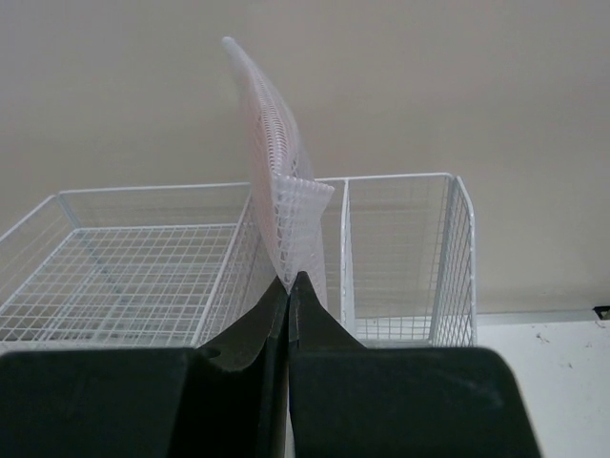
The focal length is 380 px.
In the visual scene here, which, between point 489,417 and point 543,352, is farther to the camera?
point 543,352

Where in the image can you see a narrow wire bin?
[401,257]

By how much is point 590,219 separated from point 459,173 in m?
0.161

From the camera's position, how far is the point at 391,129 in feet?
1.153

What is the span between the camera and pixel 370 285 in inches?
18.28

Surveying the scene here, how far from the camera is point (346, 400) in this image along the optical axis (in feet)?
0.101

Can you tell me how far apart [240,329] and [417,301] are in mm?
421

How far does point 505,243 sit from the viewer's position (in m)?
0.430

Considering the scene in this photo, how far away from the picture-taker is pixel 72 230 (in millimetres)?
412

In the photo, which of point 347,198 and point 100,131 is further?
point 100,131

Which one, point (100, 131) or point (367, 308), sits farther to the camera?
point (367, 308)

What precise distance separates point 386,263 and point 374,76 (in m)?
0.210

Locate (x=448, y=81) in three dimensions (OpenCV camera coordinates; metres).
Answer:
(0.121, -0.128, 0.320)

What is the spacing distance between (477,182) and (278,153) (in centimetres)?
31.8

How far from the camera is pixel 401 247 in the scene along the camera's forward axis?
0.423 m

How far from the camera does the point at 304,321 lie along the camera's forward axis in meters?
0.093

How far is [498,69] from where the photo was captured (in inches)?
12.25

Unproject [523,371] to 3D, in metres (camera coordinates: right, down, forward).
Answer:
(0.252, 0.163, 0.434)
